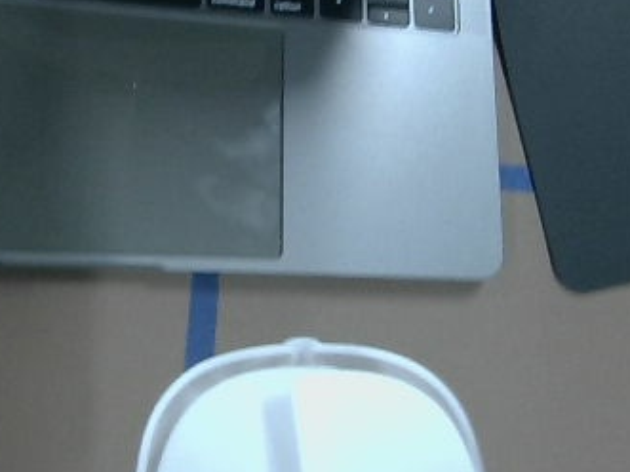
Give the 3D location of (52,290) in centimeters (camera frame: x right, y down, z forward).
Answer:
(-8.6, 1.8, 28.7)

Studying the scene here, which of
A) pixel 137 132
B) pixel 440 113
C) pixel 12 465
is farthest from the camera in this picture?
pixel 440 113

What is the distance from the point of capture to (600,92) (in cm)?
36.4

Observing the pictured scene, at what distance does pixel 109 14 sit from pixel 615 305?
0.219m

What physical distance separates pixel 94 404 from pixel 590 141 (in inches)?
8.47

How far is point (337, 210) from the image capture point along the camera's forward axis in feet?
1.041

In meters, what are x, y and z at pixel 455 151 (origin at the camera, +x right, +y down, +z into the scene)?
(0.053, -0.032, 0.334)

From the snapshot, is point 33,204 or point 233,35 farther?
point 233,35

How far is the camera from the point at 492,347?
33.3 cm

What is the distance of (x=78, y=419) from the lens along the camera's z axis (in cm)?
28.5

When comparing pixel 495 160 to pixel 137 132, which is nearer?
pixel 137 132

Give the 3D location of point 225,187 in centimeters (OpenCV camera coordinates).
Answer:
(-3.1, -1.7, 30.6)

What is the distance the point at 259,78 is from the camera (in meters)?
0.312

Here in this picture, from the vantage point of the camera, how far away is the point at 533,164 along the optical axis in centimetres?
34.9

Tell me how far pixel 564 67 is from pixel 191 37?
15.4 centimetres

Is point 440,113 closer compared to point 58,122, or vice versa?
point 58,122

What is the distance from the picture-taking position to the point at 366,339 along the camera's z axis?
0.316 metres

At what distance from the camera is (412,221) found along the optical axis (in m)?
0.326

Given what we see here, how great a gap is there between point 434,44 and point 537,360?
12.3 cm

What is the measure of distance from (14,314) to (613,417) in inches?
8.64

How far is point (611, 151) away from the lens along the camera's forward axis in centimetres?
36.1

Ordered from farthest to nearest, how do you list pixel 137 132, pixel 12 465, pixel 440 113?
pixel 440 113, pixel 137 132, pixel 12 465

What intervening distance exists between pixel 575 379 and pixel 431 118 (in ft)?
0.361
